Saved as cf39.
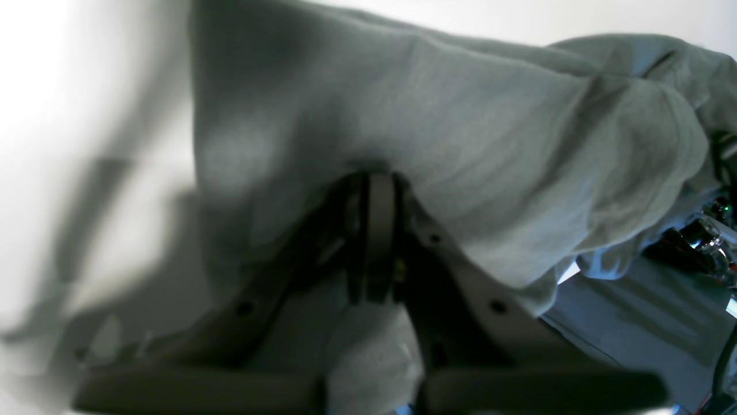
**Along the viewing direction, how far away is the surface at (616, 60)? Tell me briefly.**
The surface at (616, 60) is at a depth of 14.0cm.

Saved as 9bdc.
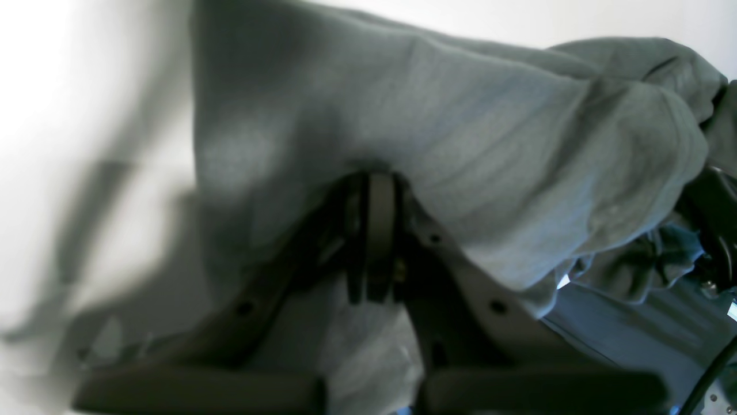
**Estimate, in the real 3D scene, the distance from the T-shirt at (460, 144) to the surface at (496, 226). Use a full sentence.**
A straight line from the T-shirt at (460, 144) to the surface at (496, 226) would be 4.0cm long.

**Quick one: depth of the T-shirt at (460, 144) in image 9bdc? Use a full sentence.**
The T-shirt at (460, 144) in image 9bdc has a depth from the camera of 12.2cm.

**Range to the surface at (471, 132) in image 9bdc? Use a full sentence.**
The camera sees the surface at (471, 132) in image 9bdc at a depth of 12.2cm.

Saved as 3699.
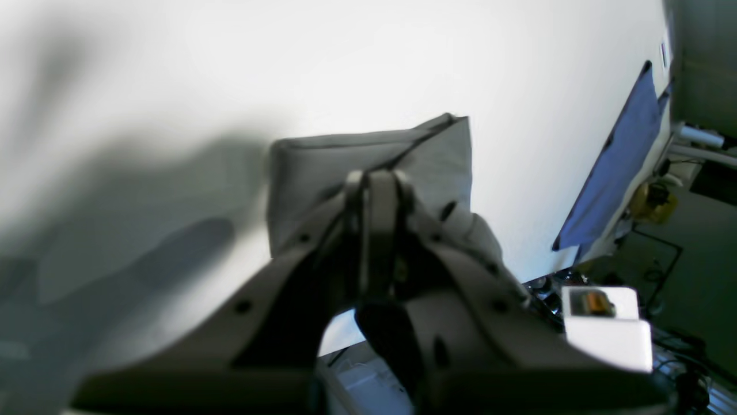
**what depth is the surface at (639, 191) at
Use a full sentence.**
The z-distance from the camera to the surface at (639, 191) is 140.9cm.

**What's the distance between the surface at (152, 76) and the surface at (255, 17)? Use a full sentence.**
The distance of the surface at (152, 76) from the surface at (255, 17) is about 6.8cm.

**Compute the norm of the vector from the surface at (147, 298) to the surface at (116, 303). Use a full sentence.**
The distance of the surface at (147, 298) from the surface at (116, 303) is about 1.7cm.

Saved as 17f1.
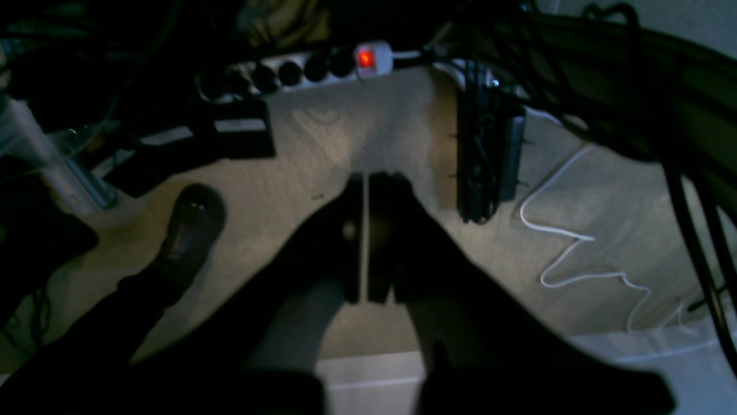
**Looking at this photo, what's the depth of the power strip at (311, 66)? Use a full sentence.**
Judging by eye, the power strip at (311, 66) is 49.1cm from the camera.

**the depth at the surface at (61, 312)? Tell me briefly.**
The surface at (61, 312) appears at a camera distance of 99.7cm.

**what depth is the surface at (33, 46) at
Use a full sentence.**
Looking through the camera, the surface at (33, 46) is about 49.2cm away.

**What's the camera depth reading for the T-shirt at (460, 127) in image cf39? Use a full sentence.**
Measured from the camera, the T-shirt at (460, 127) in image cf39 is 11.7cm away.

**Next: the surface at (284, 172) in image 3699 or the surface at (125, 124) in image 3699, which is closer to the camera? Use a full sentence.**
Between the surface at (284, 172) in image 3699 and the surface at (125, 124) in image 3699, the one that comes first in depth is the surface at (125, 124) in image 3699.

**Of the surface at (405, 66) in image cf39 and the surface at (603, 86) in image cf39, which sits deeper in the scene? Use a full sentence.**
Comparing how far the surface at (405, 66) in image cf39 and the surface at (603, 86) in image cf39 are from the camera, the farther is the surface at (603, 86) in image cf39.

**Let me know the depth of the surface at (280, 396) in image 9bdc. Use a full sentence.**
The distance between the lens and the surface at (280, 396) in image 9bdc is 4.3cm.

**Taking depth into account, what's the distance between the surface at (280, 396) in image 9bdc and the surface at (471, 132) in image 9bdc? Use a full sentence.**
The 3D distance between the surface at (280, 396) in image 9bdc and the surface at (471, 132) in image 9bdc comes to 10.9cm.

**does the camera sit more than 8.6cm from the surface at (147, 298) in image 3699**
yes

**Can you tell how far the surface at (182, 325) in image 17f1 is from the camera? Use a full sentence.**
From where the picture was taken, the surface at (182, 325) in image 17f1 is about 104.1cm away.

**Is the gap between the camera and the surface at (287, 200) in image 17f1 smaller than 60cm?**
no

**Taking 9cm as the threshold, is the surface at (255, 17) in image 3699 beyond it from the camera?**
yes

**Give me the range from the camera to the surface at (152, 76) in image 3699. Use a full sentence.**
The distance between the lens and the surface at (152, 76) in image 3699 is 16.9cm.

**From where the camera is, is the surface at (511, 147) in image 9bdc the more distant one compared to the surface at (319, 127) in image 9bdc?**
yes

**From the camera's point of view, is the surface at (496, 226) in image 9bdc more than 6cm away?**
yes

